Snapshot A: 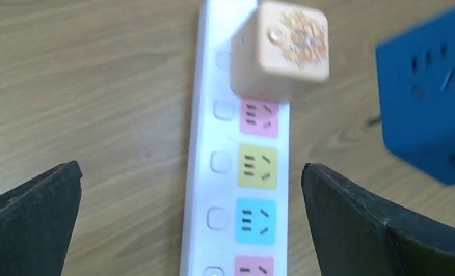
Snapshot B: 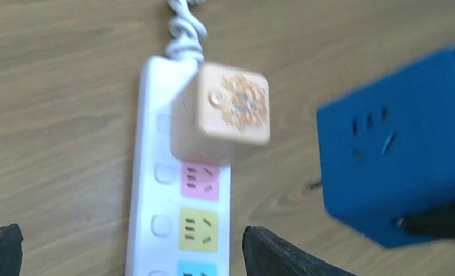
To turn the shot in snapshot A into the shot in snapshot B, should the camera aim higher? yes
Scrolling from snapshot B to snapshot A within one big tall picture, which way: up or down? down
